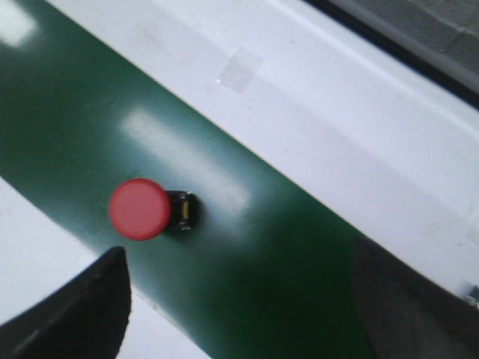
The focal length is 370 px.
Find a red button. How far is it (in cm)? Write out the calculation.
Position in the image: (140, 205)
Opposite edges: (109, 209), (171, 209)
Apparent size = 171 - 109 = 62 px
Real size ≈ 3.3 cm
Distance = focal length × real size / apparent size = 370 × 3.3 / 62 = 19.7 cm
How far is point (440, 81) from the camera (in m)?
0.361
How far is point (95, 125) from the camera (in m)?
0.313
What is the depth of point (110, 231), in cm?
29.9
